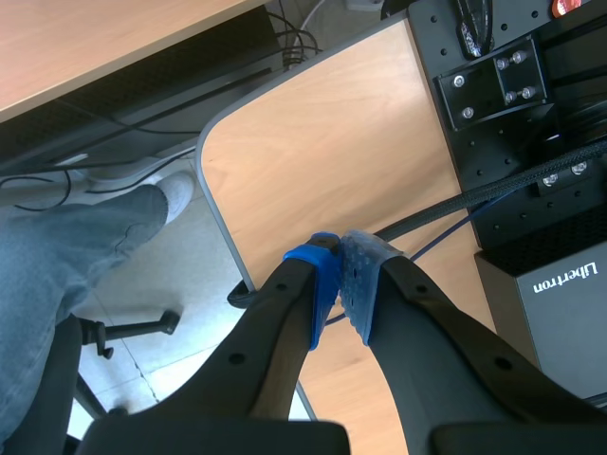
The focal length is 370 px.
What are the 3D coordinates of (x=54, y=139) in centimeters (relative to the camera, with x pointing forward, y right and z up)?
(53.0, -36.2, 13.7)

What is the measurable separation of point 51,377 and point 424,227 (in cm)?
62.8

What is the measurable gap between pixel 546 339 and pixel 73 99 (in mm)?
612

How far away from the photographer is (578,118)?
1.016ft

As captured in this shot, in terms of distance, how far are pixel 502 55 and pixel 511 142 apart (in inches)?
3.40

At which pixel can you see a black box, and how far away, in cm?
[560,303], 33.0 cm

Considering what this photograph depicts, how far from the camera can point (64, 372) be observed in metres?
0.626

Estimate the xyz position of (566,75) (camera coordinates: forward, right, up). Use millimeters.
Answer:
(278, 196, 120)

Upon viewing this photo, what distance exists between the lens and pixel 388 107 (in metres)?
0.364

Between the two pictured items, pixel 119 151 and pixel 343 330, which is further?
pixel 119 151

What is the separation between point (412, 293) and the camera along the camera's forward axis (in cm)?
8.9

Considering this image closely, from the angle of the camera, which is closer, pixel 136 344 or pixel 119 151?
pixel 119 151

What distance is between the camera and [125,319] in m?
1.181

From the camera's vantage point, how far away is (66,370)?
0.628m

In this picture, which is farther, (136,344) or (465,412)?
(136,344)

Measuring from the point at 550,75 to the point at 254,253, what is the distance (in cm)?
30.4

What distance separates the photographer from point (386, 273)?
10.0 centimetres

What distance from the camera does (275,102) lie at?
14.06 inches
